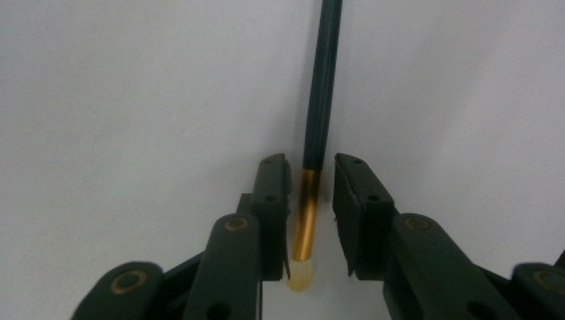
Need the farther of the spot at [344, 184] and the dark gold-collared brush handle at pixel [320, 100] from the camera.
A: the spot at [344, 184]
B: the dark gold-collared brush handle at pixel [320, 100]
B
What's the depth to the spot at [215, 195]?
A: 0.401 metres
B: 0.113 metres
C: 0.213 metres
D: 0.757 metres
B
Find the distance between the spot at [279, 26] and the camera.
A: 0.178 metres
B: 0.104 metres
B
camera to the spot at [435, 218] distance pls
A: 0.208 metres
B: 0.121 metres
B
From this vantage point, how far off is the spot at [269, 142]?
A: 0.052 metres
B: 0.076 metres
C: 0.111 metres
C
